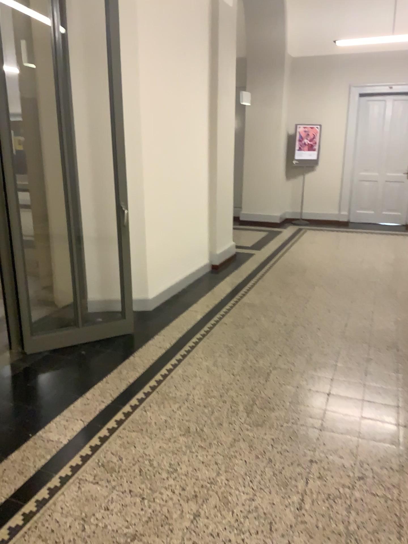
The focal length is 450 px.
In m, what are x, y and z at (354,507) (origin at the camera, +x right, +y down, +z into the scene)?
(0.64, 1.03, 1.93)

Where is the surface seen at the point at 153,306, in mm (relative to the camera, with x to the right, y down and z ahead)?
(-476, 379, 4309)

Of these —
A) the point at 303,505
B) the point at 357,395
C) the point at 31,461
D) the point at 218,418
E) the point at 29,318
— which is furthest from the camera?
the point at 29,318

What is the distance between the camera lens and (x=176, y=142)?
14.7 feet

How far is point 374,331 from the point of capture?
3689 mm

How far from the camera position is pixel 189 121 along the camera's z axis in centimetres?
471

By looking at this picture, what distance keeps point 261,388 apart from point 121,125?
206cm

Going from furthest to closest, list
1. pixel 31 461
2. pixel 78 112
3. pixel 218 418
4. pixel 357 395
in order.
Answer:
pixel 78 112, pixel 357 395, pixel 218 418, pixel 31 461

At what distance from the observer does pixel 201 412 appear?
2.61 m

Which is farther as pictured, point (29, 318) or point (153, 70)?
point (153, 70)

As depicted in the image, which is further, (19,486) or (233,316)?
(233,316)

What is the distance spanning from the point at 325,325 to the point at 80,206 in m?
2.32

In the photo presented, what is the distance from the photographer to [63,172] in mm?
3387

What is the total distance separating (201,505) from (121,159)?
2355 millimetres

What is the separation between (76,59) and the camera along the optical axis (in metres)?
3.63

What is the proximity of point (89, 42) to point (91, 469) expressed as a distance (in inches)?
122

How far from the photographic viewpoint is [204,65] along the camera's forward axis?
4.91 m

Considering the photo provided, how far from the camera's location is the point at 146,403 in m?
2.69

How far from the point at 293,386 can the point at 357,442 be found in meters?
0.59

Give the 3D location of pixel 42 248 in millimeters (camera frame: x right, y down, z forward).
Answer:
(-1319, -143, 3729)

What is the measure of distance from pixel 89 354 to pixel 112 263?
101 centimetres

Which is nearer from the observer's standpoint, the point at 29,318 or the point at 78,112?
the point at 29,318

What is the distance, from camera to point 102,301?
4.10 meters
